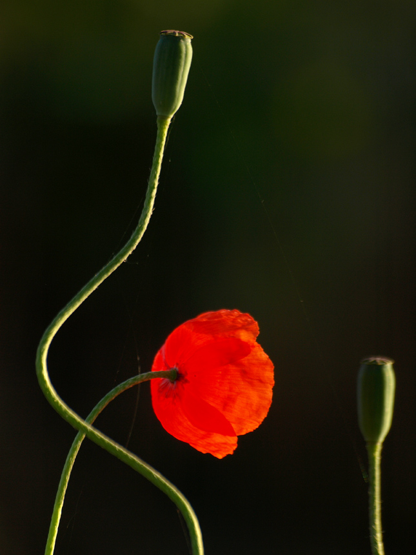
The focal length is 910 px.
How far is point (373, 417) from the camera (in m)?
0.188
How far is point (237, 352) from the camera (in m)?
0.217
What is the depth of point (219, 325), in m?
0.220
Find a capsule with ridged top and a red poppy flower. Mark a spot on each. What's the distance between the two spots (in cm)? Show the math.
Capsule with ridged top: at (170, 71), depth ≈ 20.6 cm
Red poppy flower: at (213, 382), depth ≈ 21.8 cm
Gap across the image ≈ 7.2 cm
Depth gap = 21.8 − 20.6 = 1.2 cm
Straight-line distance = √(gap across the image² + depth gap²) = √(7.2² + 1.2²) = 7.3 cm
